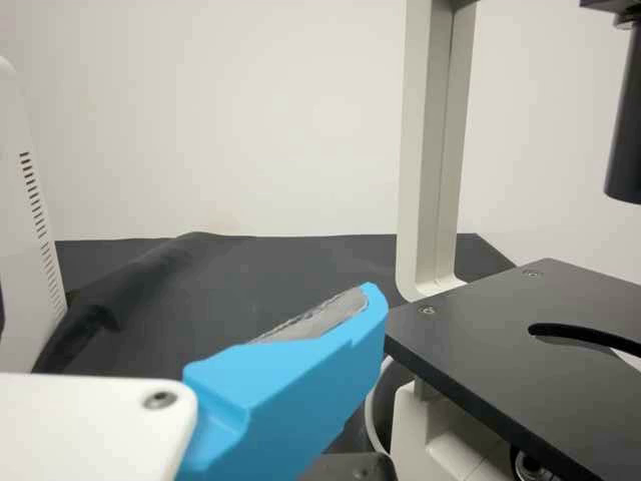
- Is the distance from the camera to the spot at pixel (262, 203) smaller than the distance from the camera to the stage at (501, 332)?
- No
- Is the distance from the camera to the spot at pixel (543, 194) smaller than the distance from the camera to the spot at pixel (621, 171)?
- No
- Is the distance from the camera to the spot at pixel (45, 246) smaller than the distance from the camera to the spot at pixel (619, 194)?
- No
- Is the distance from the camera to the spot at pixel (549, 95) smaller than the distance from the camera to the spot at pixel (619, 389)?
- No
- Based on this photo, what's the distance between the stage at (501, 332) and the spot at pixel (619, 194)? Use mm. A rough figure will do.
- About 91 mm
